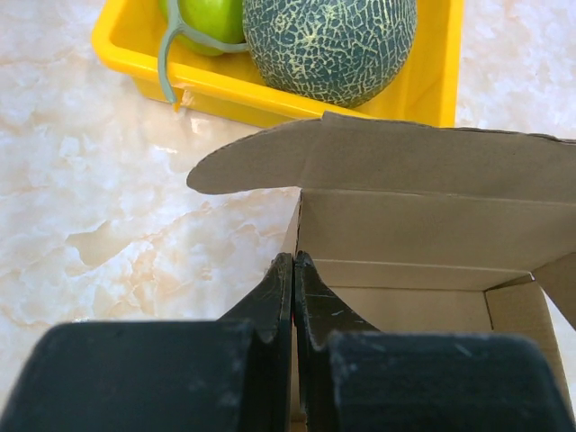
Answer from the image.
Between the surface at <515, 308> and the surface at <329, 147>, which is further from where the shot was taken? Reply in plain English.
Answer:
The surface at <515, 308>.
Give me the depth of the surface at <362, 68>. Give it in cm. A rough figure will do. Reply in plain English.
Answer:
Looks like 21 centimeters.
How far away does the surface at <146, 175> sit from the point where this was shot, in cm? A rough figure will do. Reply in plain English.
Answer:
About 27 centimeters from the camera.
